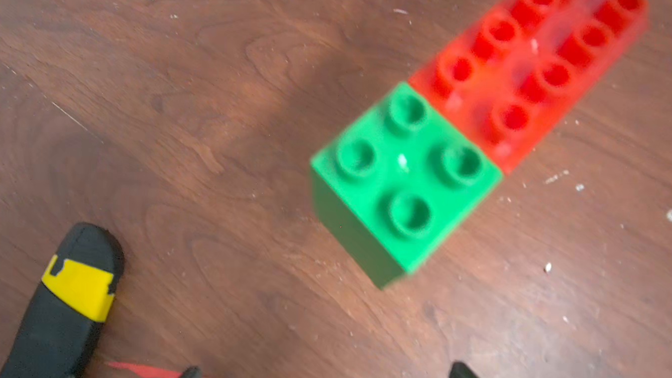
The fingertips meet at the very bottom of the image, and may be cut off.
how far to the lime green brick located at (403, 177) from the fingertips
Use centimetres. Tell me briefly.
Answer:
5.9 centimeters.
